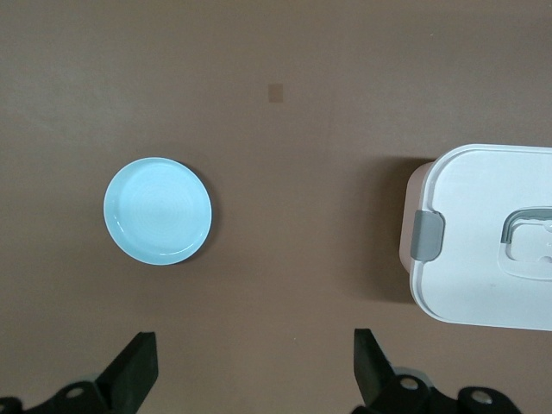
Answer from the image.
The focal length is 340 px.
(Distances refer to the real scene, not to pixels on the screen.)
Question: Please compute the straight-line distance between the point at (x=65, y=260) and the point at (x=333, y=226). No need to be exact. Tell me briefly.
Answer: Estimated: 48 cm.

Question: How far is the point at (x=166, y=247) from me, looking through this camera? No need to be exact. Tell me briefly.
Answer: I'd say 58 cm.

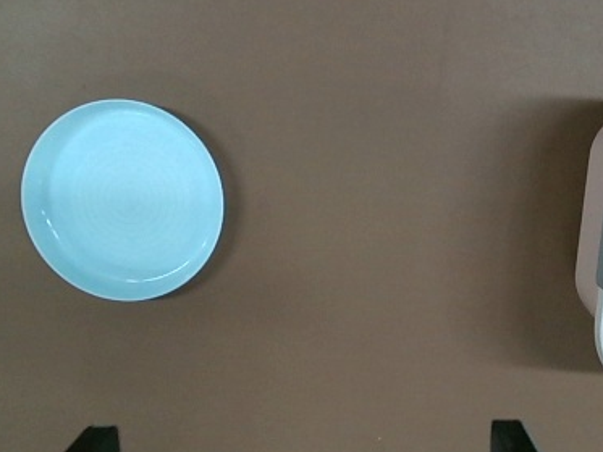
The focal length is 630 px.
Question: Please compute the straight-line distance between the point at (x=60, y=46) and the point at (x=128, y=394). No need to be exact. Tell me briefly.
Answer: Estimated: 34 cm.

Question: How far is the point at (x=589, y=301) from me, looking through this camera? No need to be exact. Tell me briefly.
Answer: I'd say 47 cm.

